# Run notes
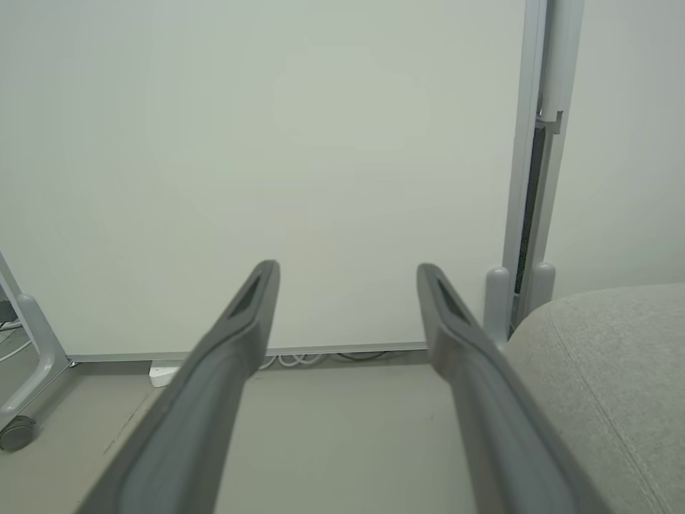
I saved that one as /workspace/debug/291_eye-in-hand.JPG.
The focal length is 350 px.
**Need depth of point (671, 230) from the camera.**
575 millimetres

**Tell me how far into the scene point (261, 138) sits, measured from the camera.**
544 millimetres

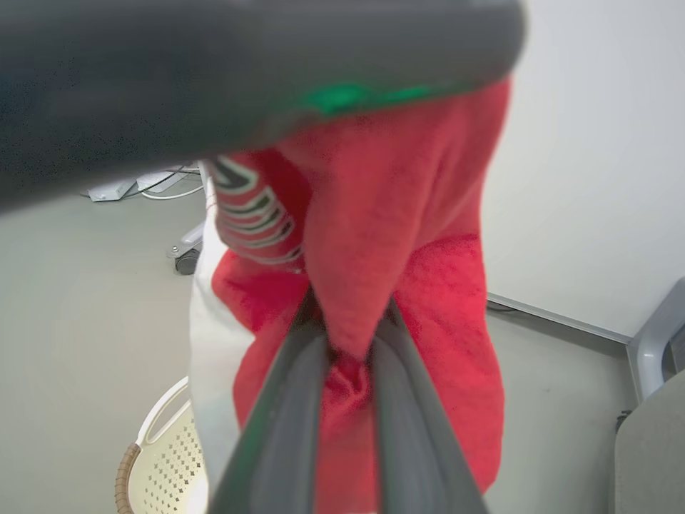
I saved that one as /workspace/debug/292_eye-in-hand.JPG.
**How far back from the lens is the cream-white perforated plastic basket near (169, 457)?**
436 millimetres

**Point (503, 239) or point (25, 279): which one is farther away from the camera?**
point (25, 279)

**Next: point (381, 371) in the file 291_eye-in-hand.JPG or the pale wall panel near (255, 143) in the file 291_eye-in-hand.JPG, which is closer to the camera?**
the pale wall panel near (255, 143) in the file 291_eye-in-hand.JPG

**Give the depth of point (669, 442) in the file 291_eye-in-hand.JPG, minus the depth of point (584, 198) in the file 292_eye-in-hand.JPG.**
-312 millimetres

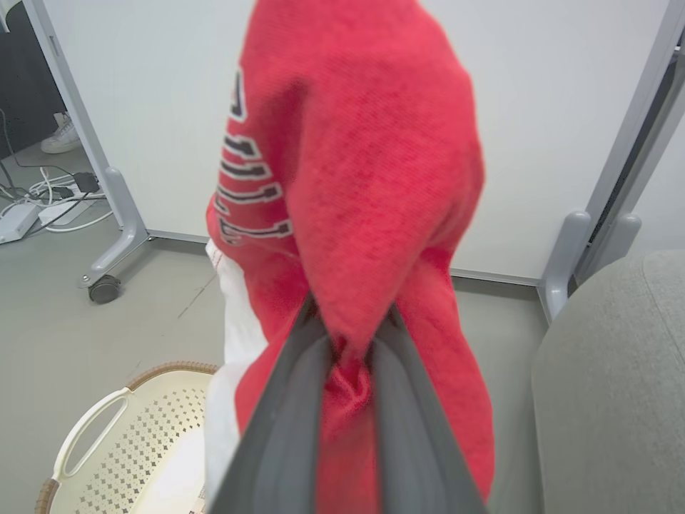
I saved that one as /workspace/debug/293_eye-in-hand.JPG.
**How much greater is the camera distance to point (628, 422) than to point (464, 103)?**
196 millimetres

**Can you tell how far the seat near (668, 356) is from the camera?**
257 millimetres

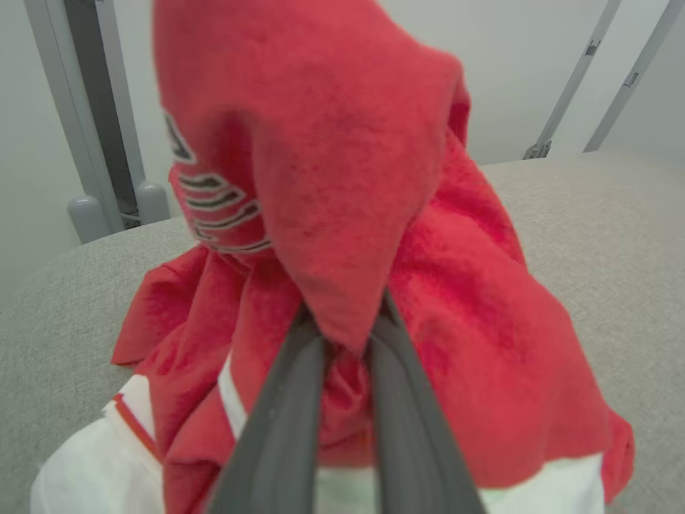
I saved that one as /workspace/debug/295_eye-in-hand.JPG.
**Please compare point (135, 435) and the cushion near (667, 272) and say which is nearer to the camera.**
point (135, 435)

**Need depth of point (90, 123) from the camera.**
420 millimetres

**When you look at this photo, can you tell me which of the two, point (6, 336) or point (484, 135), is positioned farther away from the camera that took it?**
point (484, 135)

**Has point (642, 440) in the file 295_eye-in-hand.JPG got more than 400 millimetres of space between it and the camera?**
no

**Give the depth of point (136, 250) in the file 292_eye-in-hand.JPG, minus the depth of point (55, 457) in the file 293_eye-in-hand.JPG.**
379 millimetres

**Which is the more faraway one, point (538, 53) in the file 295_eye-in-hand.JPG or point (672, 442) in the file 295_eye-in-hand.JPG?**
point (538, 53) in the file 295_eye-in-hand.JPG

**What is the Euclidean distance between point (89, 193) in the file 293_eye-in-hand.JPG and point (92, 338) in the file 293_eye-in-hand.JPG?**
679 millimetres

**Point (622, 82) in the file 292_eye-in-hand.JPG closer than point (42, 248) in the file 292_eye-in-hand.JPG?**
yes

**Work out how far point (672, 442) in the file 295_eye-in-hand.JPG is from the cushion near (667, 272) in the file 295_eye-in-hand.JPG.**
202 millimetres

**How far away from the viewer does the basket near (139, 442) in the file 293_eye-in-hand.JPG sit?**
466 millimetres

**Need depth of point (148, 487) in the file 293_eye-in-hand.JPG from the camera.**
476 millimetres

